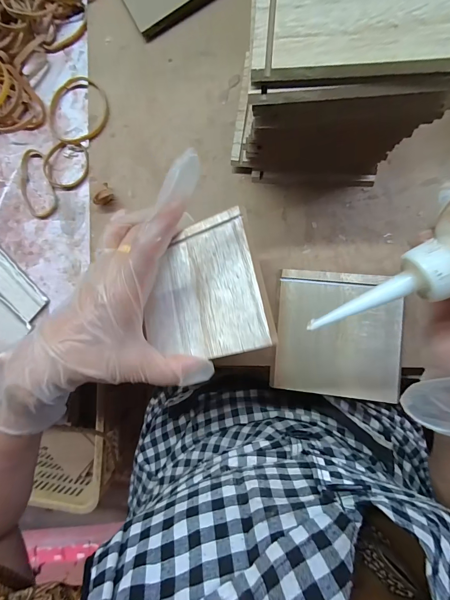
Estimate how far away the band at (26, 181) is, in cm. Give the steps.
Edges: (26, 151), (46, 219)
Actual size ≈ 7.6 cm
Size in the image = √((46 - 26)² + (219 - 151)²) = 71 px
Focal length ≈ 300 px
Distance = focal length · actual size / size in the image = 300 · 7.6 / 71 = 32.1 cm
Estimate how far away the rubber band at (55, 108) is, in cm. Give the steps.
Edges: (78, 76), (78, 145)
Actual size ≈ 7.2 cm
Size in the image = 145 - 76 = 69 px
Distance = focal length · actual size / size in the image = 300 · 7.2 / 69 = 31.3 cm
